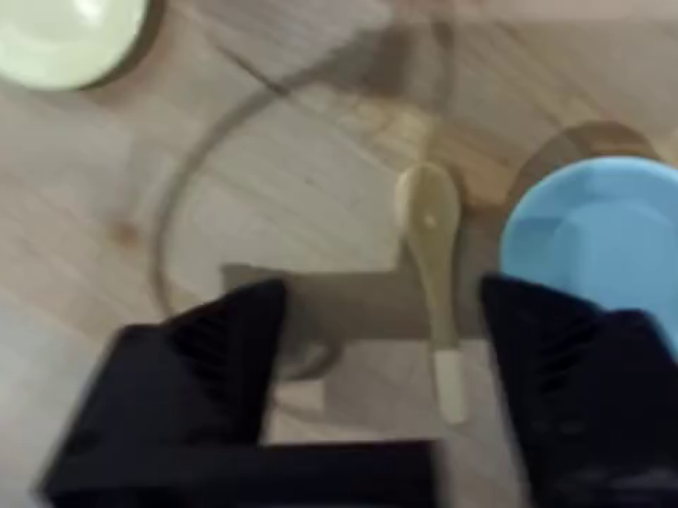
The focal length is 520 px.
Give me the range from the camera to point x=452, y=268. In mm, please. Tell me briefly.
The photo places point x=452, y=268 at a depth of 203 millimeters.
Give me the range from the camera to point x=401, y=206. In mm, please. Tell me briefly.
The photo places point x=401, y=206 at a depth of 198 millimeters.
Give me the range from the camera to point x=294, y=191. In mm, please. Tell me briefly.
The photo places point x=294, y=191 at a depth of 203 millimeters.
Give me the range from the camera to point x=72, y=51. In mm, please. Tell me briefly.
The photo places point x=72, y=51 at a depth of 190 millimeters.
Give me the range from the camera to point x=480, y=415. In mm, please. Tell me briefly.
The photo places point x=480, y=415 at a depth of 220 millimeters.
